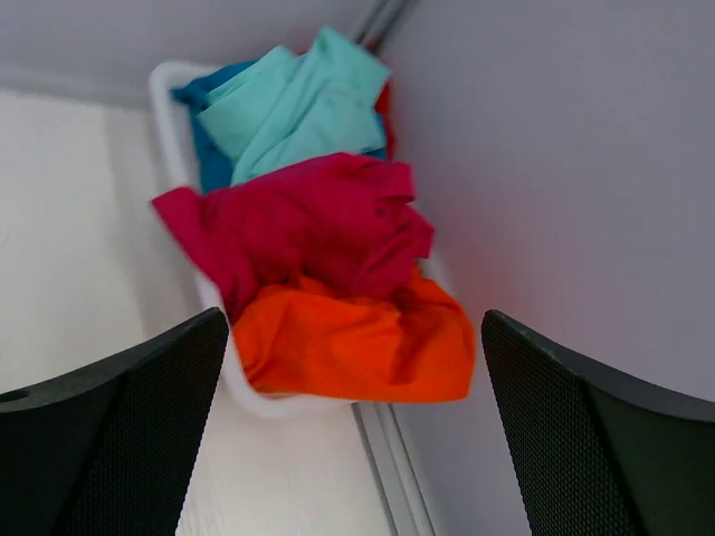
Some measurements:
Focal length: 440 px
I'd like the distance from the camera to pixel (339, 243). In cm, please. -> 37.1 cm
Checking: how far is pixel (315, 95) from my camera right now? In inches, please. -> 17.3 in
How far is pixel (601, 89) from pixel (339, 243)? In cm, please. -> 24.5 cm
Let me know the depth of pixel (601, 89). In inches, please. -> 13.6 in
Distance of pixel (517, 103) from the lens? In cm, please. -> 40.5 cm
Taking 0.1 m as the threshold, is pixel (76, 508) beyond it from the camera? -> No
